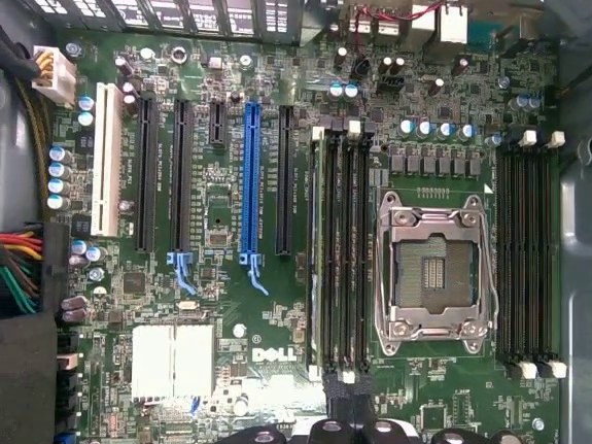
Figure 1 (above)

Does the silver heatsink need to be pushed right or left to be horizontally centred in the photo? right
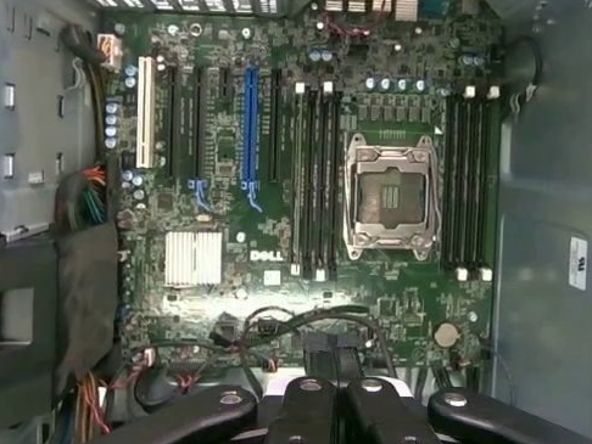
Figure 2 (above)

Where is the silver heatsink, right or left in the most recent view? left
